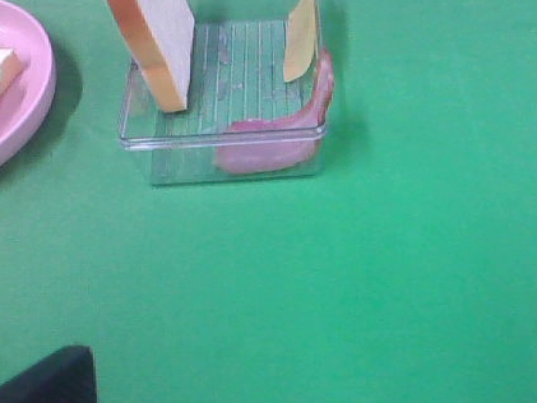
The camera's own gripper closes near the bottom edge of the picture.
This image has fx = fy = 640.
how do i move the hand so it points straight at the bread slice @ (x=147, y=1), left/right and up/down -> left: 116 mm; up: 63 mm
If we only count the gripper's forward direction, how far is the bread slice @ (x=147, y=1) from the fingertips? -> 346 mm
